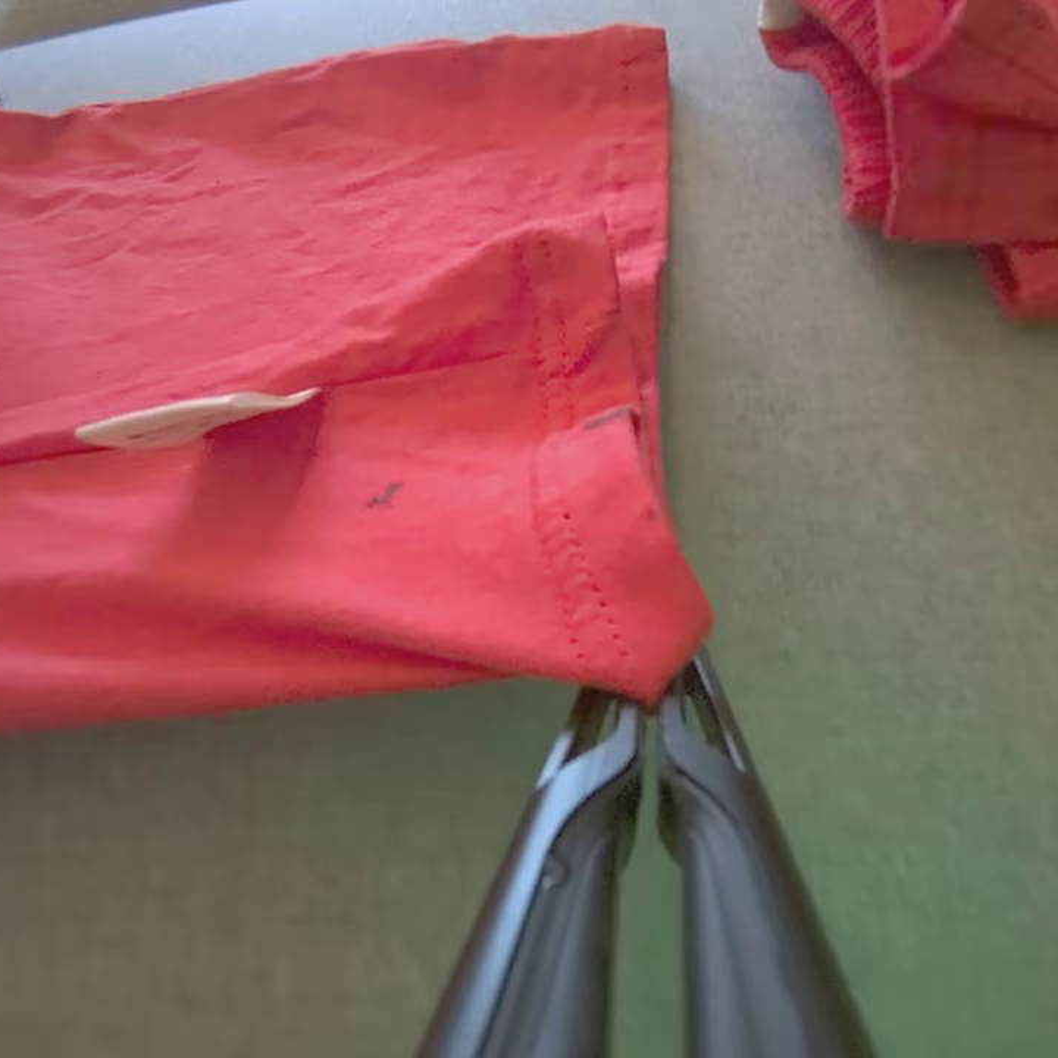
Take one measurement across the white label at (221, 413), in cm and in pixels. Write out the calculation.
True span ≈ 5.3 cm
Edges: (86, 444), (320, 391)
Apparent span = √((320 − 86)² + (444 − 391)²) = 240 px
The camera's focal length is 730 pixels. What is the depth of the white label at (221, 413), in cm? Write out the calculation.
Depth = focal length × true span ÷ apparent span = 730 × 5.3 ÷ 240 = 16.1 cm
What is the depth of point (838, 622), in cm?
14.6
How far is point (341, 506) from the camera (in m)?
0.15
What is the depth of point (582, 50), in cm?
21.8
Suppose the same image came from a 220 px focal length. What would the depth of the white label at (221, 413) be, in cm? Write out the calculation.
Depth = focal length × true span ÷ apparent span = 220 × 5.3 ÷ 240 = 4.9 cm
